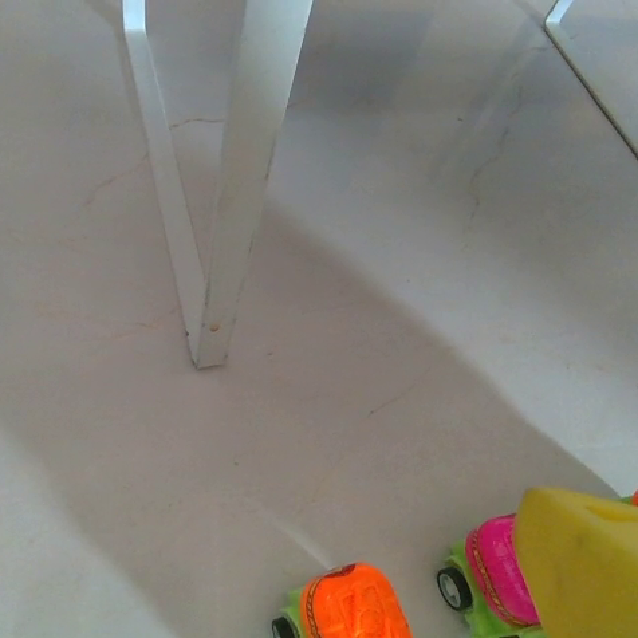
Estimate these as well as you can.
Q1. Suppose the white shelf leg at [216, 268] and the orange-topped car at [349, 610] trade spots. Would the white shelf leg at [216, 268] then be the one farther left in the image?
A1. No

Q2. Approaching the orange-topped car at [349, 610] to sweep it apart from the magenta-topped car at [499, 570]: come at it from the right or left, in camera terms?
A2. Right

Q3. Shifting the white shelf leg at [216, 268] which way, left or right in the camera view, would widen the horizontal gap between it and the magenta-topped car at [499, 570]?
A3. Left

